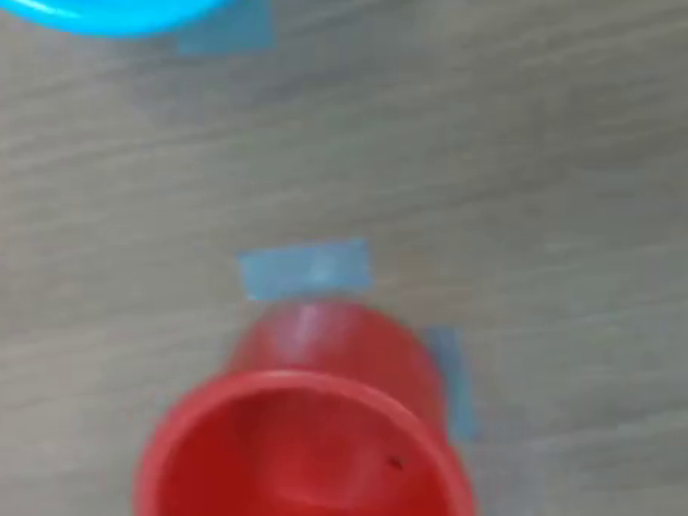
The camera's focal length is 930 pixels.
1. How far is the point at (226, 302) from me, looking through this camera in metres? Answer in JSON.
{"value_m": 0.321}
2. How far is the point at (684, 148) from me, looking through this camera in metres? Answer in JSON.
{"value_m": 0.285}
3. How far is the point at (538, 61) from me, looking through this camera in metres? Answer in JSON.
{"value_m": 0.282}
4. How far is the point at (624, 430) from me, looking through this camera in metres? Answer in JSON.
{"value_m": 0.319}
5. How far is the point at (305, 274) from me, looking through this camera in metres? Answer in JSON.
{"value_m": 0.314}
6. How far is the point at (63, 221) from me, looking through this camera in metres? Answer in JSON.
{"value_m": 0.318}
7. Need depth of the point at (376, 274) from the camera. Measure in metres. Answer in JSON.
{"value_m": 0.311}
